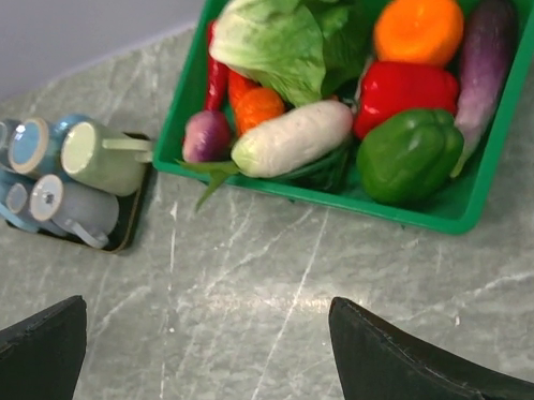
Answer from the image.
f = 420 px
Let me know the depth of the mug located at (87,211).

Around 58.8 cm.

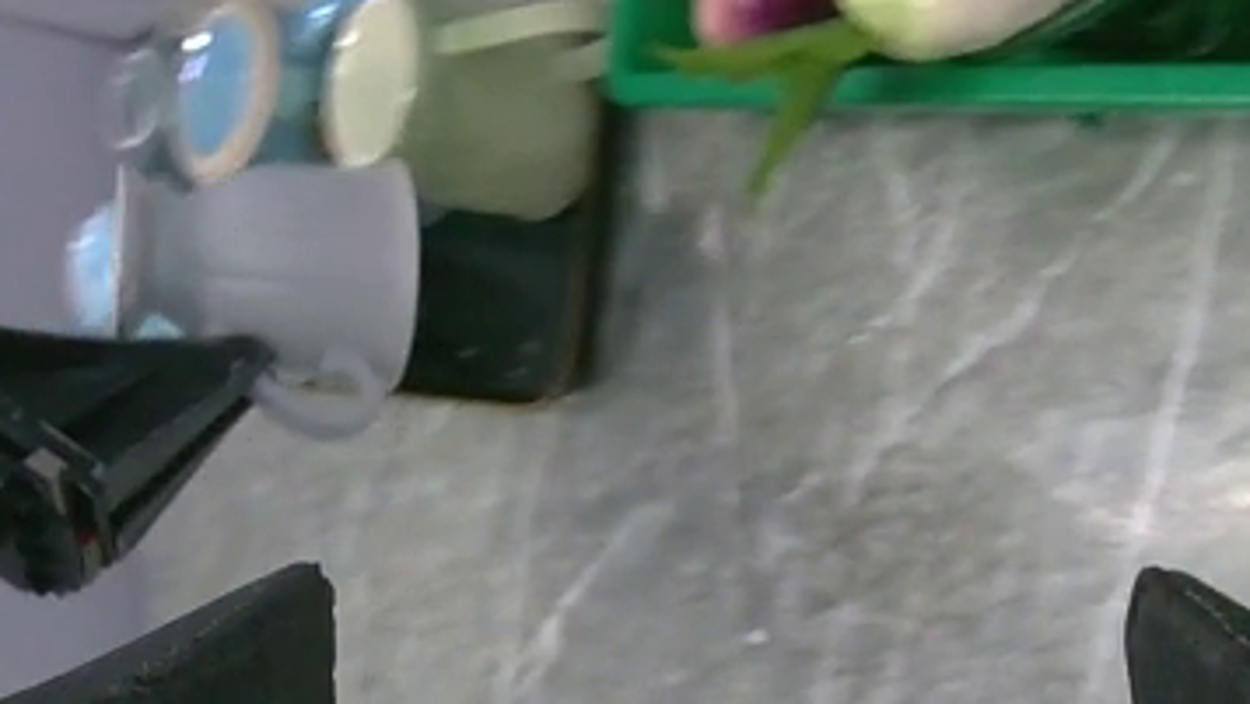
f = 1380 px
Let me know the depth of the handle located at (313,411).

Around 47.1 cm.

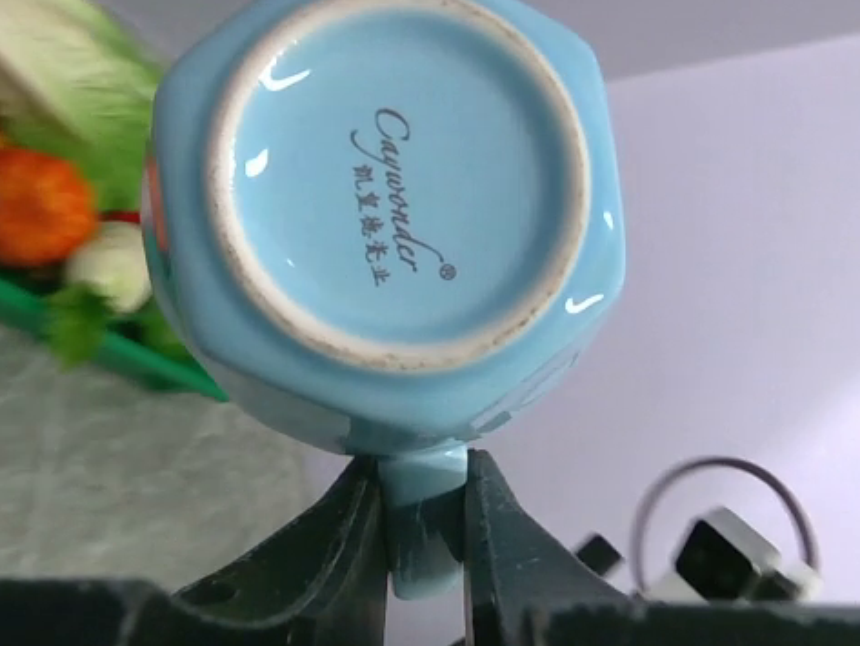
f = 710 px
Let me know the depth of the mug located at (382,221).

Around 9.5 cm.

